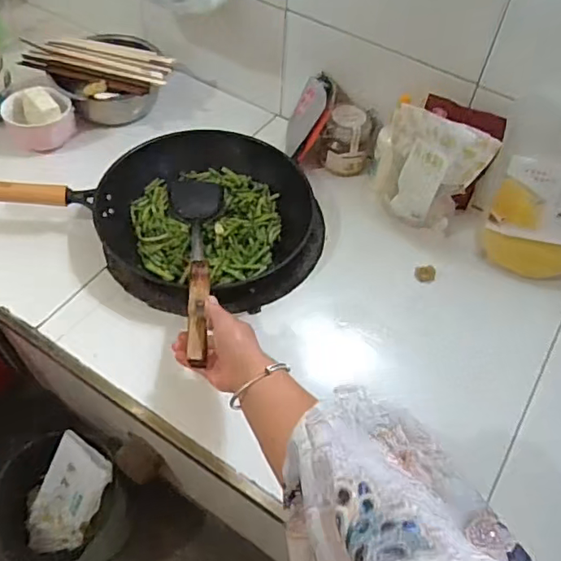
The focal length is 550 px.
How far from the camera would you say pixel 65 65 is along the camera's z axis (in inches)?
38.19

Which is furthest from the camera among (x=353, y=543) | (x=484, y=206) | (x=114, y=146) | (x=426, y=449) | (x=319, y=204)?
(x=114, y=146)

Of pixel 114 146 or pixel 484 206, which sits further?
pixel 114 146

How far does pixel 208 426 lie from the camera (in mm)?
696

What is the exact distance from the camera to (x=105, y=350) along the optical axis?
739mm

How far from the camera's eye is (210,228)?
0.88 meters

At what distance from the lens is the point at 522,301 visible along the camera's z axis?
2.716ft

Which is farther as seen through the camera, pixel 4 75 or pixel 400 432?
pixel 4 75

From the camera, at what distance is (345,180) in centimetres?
93.4

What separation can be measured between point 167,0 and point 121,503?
3.541 ft

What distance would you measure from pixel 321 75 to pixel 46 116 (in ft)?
1.53

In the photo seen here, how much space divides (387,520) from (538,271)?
2.039 ft

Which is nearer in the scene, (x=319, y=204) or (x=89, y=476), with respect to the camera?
(x=319, y=204)

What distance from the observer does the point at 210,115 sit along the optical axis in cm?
105.7

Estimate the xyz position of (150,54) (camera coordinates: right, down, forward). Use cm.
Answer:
(-24.3, -42.1, 101.9)

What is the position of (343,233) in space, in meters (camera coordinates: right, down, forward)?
(0.101, -0.075, 0.878)

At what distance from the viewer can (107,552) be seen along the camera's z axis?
1260 millimetres

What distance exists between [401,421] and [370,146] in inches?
23.25

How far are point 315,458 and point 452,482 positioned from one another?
4.34 inches

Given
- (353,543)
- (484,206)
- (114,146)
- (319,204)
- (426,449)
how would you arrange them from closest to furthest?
(353,543) < (426,449) < (484,206) < (319,204) < (114,146)

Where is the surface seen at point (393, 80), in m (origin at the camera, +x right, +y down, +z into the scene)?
(0.185, -0.326, 0.894)

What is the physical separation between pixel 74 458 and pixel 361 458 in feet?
2.95

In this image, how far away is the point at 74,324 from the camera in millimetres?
753
